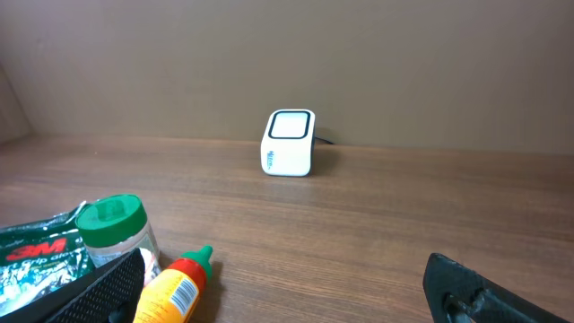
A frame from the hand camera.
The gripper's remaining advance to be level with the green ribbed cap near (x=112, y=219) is 17.5 cm.
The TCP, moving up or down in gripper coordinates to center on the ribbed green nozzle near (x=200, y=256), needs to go 15.4 cm down.
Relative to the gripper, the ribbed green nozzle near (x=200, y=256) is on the left.
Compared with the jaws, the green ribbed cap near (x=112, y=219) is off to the left.
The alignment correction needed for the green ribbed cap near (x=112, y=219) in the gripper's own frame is 18.0 cm left and 10.9 cm down.
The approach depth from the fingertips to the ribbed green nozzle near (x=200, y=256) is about 17.1 cm.
